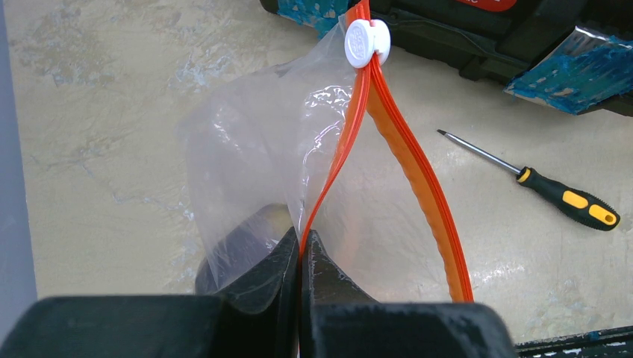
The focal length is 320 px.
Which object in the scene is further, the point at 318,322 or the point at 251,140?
the point at 251,140

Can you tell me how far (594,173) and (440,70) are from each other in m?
0.202

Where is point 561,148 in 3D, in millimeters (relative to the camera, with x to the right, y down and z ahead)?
(266, -36, 351)

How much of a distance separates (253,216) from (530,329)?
1.053 ft

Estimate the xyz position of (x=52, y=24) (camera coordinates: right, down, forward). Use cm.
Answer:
(-32.2, -18.8, 38.3)

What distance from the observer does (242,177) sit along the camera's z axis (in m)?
0.349

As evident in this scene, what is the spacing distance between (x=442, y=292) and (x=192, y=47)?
1.297 feet

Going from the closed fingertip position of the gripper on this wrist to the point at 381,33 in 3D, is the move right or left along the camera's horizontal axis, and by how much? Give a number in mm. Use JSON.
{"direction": "right", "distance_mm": 27}

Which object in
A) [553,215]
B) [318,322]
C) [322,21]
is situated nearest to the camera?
[318,322]

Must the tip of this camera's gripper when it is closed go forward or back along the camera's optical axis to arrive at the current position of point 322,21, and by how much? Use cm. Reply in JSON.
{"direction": "forward", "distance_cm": 13.7}

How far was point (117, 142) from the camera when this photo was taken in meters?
0.370

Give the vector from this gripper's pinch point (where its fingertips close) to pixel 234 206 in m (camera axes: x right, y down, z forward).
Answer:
(-0.086, 0.005, 0.203)

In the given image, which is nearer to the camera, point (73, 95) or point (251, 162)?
point (251, 162)

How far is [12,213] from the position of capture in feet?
1.221

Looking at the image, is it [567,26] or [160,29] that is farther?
[160,29]

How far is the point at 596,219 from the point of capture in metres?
0.319

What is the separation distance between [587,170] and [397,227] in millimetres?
217

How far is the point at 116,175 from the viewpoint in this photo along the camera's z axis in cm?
36.7

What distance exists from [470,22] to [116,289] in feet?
1.435

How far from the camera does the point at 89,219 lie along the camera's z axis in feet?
1.198

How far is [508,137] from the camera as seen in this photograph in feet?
1.161

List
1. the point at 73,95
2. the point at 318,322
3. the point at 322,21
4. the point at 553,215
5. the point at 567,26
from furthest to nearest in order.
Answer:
the point at 73,95, the point at 553,215, the point at 322,21, the point at 567,26, the point at 318,322

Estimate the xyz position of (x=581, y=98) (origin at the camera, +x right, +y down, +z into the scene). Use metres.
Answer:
(0.215, -0.067, 0.262)

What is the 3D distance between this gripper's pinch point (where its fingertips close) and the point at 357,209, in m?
0.213

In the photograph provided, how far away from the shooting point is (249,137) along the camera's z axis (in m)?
0.354

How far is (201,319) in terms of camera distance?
0.031 m

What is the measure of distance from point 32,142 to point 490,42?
49.2cm
